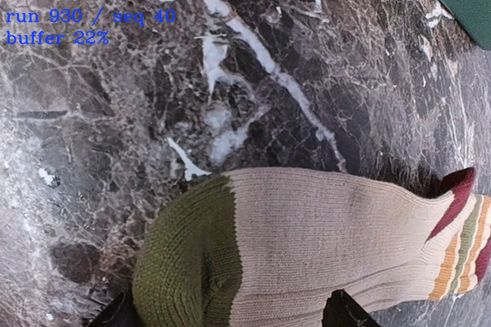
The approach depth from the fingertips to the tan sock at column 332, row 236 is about 3 cm.
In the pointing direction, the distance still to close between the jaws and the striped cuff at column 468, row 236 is 7 cm.
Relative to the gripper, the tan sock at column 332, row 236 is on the right.
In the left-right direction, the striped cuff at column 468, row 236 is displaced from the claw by 18 cm to the right.
